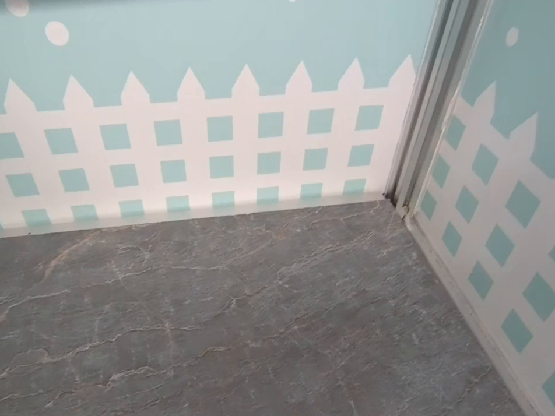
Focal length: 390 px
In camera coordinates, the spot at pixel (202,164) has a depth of 48.0 cm.
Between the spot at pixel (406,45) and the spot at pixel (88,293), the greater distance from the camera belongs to the spot at pixel (406,45).
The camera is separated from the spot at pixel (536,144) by 36.1 cm.
